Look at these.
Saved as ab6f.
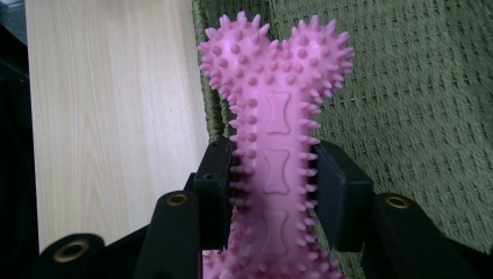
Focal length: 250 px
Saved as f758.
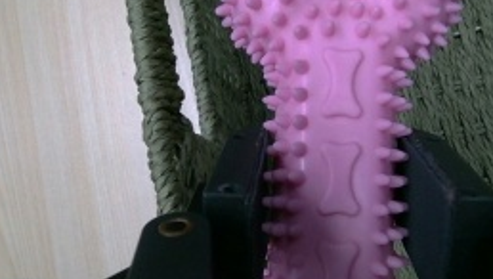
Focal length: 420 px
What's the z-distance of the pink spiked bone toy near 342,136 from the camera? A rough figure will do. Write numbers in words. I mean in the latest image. Eight centimetres.
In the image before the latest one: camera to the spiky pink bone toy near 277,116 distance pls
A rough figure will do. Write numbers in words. Eight centimetres.
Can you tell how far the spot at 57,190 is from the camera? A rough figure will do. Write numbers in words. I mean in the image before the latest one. Twenty-eight centimetres.
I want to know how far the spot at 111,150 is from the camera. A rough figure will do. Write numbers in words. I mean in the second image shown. Twenty-five centimetres.
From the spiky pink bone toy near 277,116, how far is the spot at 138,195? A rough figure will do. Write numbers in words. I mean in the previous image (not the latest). Twenty-four centimetres.
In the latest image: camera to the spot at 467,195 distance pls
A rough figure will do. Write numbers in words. Six centimetres.
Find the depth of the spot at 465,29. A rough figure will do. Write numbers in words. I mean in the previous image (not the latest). Twenty-five centimetres.
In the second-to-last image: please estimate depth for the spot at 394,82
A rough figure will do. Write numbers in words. Twenty-five centimetres.
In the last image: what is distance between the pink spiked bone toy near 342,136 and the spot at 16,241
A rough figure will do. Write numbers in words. Twenty-five centimetres.
